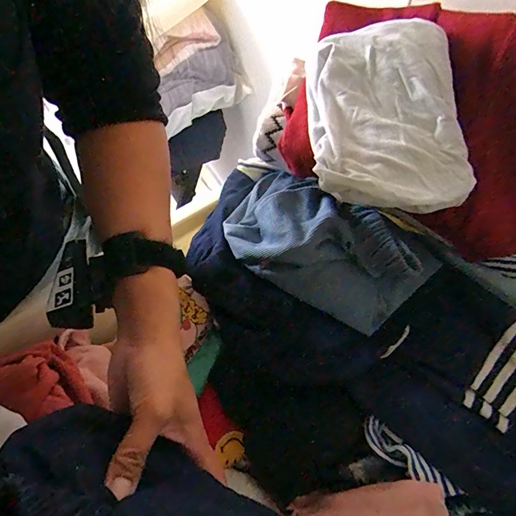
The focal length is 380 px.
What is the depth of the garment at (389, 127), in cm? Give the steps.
Opposite edges: (413, 18), (413, 213)
Actual span ≈ 17.3 cm
Apparent span = 213 - 18 = 195 px
Depth = focal length × actual span / apparent span = 380 × 17.3 / 195 = 33.7 cm
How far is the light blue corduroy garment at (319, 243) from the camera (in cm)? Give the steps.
Opposite edges: (243, 199), (411, 297)
Actual span ≈ 20.8 cm
Apparent span = √((411 - 243)² + (297 - 199)²) = 194 px
Depth = focal length × actual span / apparent span = 380 × 20.8 / 194 = 40.7 cm
